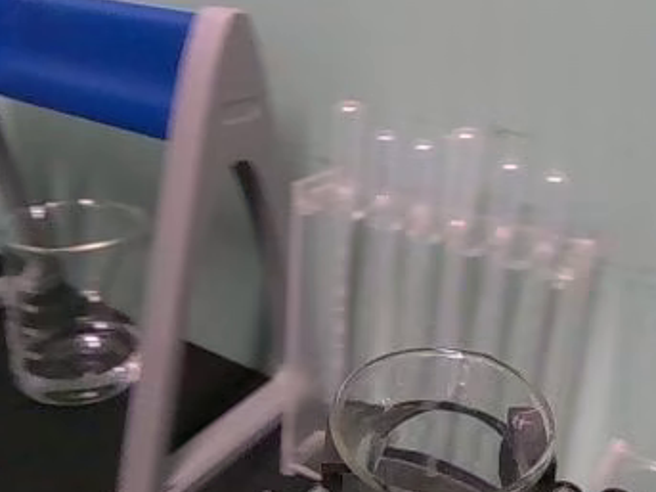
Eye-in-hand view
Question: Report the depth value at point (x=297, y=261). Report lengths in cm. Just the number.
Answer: 41.7

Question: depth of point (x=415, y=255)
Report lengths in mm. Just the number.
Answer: 443

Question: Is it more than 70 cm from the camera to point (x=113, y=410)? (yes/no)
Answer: no

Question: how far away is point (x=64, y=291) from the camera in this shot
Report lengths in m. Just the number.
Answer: 0.496

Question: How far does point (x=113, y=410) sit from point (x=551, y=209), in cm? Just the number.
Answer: 32.8

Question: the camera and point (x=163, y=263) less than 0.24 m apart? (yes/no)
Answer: no

